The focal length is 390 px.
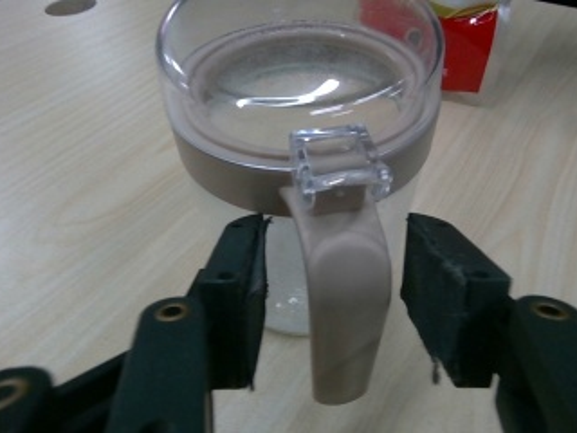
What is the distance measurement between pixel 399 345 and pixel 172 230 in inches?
4.75

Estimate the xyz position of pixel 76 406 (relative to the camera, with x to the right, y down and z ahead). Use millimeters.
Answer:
(-34, 30, 64)

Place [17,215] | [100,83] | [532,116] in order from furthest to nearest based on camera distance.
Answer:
[100,83], [532,116], [17,215]

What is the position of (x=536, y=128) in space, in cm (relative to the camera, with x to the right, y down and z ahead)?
(15.4, -5.5, 23.6)

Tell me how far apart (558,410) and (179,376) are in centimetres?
5.0

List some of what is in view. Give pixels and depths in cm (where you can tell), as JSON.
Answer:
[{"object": "see-through lid", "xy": [302, 82]}, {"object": "beige handle", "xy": [347, 298], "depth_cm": 7.5}]

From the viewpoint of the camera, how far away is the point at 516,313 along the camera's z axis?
0.065 m

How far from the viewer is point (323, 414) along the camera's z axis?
0.140m

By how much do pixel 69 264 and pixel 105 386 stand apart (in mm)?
143

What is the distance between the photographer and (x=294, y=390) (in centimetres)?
14.6

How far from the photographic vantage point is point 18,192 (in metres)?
0.223

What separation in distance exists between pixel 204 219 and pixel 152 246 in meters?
0.028

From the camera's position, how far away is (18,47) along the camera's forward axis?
33.9 cm

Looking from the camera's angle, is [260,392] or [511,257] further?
[511,257]

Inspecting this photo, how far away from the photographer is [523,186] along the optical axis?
205 millimetres

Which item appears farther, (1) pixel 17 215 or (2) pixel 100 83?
(2) pixel 100 83

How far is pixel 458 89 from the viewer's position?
25.2cm

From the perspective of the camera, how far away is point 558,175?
8.22 inches
